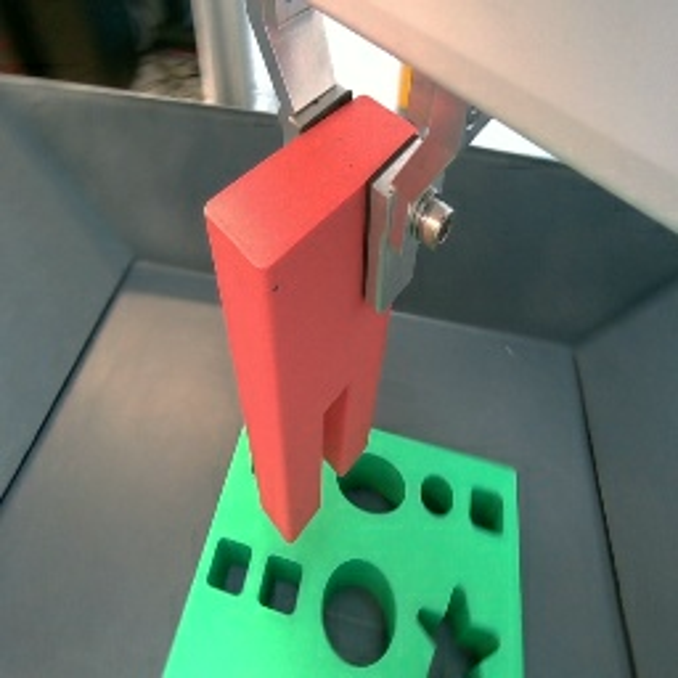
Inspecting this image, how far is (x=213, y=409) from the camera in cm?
42.1

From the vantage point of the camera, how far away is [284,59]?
11.5 cm

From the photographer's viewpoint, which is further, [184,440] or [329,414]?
[184,440]

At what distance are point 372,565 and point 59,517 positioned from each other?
0.911 ft

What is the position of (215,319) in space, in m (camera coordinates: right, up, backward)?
(-0.134, 0.017, -0.478)

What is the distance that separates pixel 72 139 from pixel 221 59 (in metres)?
0.177

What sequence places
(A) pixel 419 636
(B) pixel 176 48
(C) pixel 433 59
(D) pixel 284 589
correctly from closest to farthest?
(C) pixel 433 59
(A) pixel 419 636
(D) pixel 284 589
(B) pixel 176 48

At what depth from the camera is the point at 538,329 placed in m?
0.466

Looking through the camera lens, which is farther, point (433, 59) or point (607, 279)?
point (607, 279)

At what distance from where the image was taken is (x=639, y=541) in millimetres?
340

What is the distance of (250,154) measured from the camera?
1.416 feet

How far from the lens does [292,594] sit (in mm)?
331

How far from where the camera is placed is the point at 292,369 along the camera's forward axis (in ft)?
0.430

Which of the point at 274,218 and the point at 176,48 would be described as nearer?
the point at 274,218

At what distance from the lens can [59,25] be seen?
146.1 centimetres

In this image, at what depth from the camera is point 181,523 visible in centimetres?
36.4

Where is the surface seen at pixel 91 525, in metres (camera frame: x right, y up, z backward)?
(-0.212, -0.124, -0.361)

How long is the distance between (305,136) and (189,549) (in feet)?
1.037

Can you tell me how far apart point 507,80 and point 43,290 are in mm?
492

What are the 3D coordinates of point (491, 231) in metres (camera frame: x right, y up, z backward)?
(0.165, 0.083, -0.425)

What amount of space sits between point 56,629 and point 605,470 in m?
0.482

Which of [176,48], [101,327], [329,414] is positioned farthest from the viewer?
[176,48]

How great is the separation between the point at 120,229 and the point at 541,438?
509 millimetres
